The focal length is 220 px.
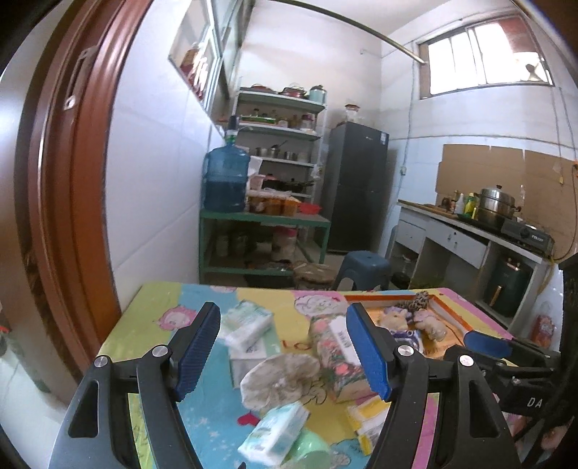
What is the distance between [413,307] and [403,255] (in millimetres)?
1353

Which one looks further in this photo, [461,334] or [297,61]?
[297,61]

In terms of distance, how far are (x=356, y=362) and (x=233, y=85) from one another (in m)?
2.771

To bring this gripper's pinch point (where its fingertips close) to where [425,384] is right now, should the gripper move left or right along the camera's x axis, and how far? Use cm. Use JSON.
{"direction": "right", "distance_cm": 4.7}

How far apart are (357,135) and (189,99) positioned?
1.959 meters

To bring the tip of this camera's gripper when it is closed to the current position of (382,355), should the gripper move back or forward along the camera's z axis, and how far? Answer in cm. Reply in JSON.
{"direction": "back", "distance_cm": 5.7}

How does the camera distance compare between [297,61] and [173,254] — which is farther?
[297,61]

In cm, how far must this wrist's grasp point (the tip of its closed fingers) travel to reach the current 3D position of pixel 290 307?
35.5

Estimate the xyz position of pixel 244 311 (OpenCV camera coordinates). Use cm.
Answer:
(-5.4, 8.5, 28.2)

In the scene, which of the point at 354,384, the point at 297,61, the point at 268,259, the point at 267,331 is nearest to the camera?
the point at 354,384

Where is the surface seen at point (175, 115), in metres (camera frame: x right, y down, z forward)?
(-0.348, -0.416, 0.554)

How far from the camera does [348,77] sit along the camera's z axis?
2.354 m

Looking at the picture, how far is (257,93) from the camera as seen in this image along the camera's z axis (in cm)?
197.3

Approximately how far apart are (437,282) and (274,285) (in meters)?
1.225

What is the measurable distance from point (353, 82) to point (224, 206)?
2.667 m

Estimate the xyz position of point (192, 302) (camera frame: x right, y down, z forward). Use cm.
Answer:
(-19.7, 11.7, 43.1)

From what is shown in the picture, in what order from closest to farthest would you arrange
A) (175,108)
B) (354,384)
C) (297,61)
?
1. (354,384)
2. (175,108)
3. (297,61)

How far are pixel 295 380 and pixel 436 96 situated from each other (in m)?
2.685

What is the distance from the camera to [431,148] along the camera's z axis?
1.730 meters

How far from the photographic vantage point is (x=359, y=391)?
0.243 metres

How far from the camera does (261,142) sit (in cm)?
242.3

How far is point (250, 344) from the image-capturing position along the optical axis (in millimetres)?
250

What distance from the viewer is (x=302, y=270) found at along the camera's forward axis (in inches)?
49.06

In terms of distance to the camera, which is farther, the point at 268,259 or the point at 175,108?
the point at 268,259

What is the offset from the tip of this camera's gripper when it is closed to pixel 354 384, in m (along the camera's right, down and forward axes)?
(0.087, 0.140, 0.104)

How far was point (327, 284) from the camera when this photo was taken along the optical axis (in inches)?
46.29

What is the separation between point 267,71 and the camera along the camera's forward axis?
2171 millimetres
